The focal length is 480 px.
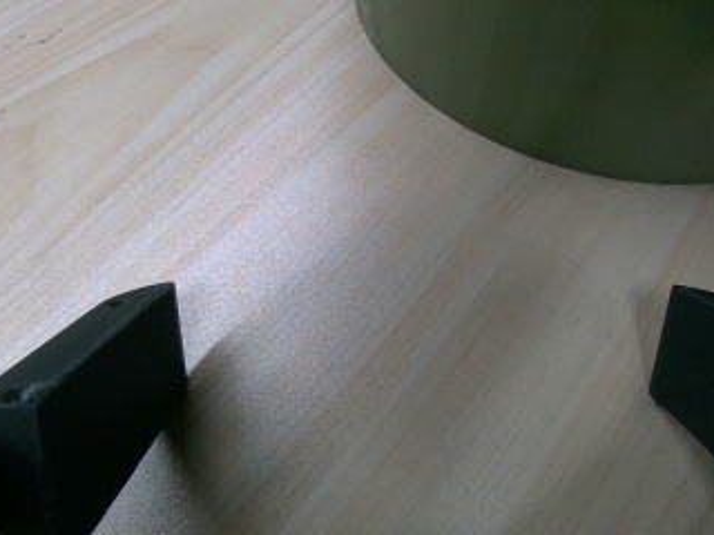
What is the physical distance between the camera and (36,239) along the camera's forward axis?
115 millimetres

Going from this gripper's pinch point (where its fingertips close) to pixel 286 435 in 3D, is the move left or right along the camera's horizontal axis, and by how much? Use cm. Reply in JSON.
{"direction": "left", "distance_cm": 2.8}

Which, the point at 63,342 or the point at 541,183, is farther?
the point at 541,183

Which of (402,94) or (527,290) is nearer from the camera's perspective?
(527,290)

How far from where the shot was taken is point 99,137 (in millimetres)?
129

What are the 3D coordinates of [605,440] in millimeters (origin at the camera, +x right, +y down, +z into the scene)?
(49, 34, 93)

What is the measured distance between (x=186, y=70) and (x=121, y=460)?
0.111 meters

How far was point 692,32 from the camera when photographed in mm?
83

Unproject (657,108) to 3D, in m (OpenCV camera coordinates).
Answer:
(0.063, -0.034, 0.099)

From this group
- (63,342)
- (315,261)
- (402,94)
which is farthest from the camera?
(402,94)

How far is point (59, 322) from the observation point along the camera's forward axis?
4.16 inches

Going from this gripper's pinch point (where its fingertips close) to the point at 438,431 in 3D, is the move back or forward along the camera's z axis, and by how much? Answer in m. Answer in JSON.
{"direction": "back", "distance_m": 0.018}

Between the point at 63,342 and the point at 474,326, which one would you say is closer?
the point at 63,342

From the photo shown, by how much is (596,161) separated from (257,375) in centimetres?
9.5

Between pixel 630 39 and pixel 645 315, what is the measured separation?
0.057 m

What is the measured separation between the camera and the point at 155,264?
0.112m

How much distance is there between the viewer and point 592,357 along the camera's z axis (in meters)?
0.100

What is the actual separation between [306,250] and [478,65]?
0.193 feet

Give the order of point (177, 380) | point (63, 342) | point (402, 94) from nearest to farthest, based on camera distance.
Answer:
point (63, 342) < point (177, 380) < point (402, 94)

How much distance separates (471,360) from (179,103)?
103 millimetres

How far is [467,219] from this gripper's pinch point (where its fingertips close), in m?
0.022

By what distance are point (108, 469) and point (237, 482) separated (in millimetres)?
31

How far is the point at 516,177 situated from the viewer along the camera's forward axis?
121 millimetres

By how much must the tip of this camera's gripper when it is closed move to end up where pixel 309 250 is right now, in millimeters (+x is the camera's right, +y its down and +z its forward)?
(-25, -10, 1)

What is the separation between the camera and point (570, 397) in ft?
0.317

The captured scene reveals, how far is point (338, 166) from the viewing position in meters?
0.123

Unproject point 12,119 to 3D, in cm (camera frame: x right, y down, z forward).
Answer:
(-9.3, -4.0, 13.2)
